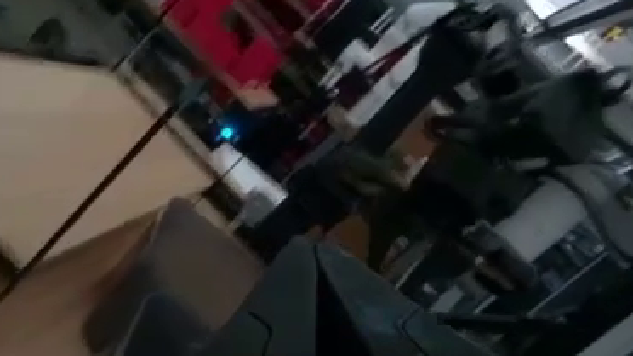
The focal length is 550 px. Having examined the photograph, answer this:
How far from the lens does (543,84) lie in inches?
18.01

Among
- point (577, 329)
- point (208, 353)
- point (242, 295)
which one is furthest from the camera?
point (577, 329)

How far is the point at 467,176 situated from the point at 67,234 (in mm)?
309

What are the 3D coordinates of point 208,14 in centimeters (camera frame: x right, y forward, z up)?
(-50.1, 250.1, 75.3)

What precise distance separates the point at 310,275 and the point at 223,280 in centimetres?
44.0

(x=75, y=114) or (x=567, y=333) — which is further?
(x=567, y=333)

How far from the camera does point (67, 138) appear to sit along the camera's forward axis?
48.7 centimetres

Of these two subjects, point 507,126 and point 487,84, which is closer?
point 507,126

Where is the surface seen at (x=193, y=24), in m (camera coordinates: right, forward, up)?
(-0.574, 2.506, 0.709)

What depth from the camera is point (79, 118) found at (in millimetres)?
541

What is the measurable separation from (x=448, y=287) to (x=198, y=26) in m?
2.28

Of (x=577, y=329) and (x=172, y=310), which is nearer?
(x=172, y=310)

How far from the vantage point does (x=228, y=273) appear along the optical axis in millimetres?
513

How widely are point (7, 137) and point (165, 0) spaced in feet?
7.38

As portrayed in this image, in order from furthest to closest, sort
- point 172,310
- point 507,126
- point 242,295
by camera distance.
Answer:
point 242,295, point 507,126, point 172,310

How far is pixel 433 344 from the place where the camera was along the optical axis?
0.218 ft

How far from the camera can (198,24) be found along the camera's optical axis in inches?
98.73

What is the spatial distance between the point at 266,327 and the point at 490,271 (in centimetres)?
42.2

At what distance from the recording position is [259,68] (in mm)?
2592

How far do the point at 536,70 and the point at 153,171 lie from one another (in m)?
0.40

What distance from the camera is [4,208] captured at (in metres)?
0.34

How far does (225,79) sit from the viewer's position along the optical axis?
2577 millimetres

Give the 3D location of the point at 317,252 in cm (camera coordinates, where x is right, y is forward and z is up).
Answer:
(0.0, 9.8, -1.3)
